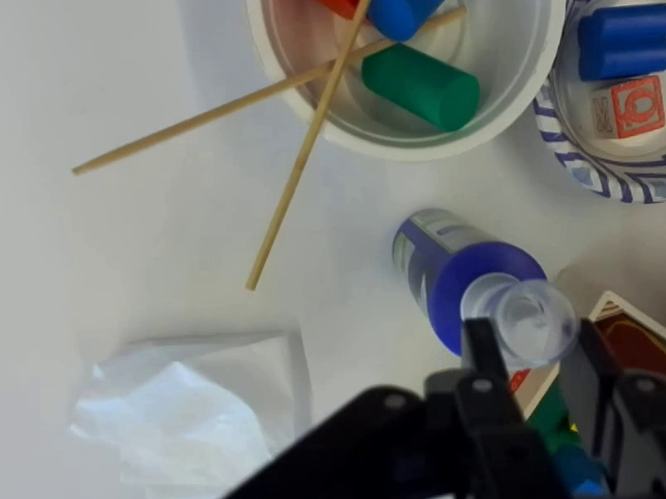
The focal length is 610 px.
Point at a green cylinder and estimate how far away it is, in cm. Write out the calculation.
Location: (431, 89)
Endpoints: (367, 57), (475, 111)
Apparent span = sqrt((475 - 367)**2 + (111 - 57)**2) = 121 px
True span ~ 6.6 cm
Depth = focal length * true span / apparent span = 610 * 6.6 / 121 = 33.3 cm
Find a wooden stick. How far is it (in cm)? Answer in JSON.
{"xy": [321, 70], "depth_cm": 29.8}
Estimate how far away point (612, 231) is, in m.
0.406
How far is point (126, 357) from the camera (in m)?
0.344
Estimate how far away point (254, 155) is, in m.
0.357
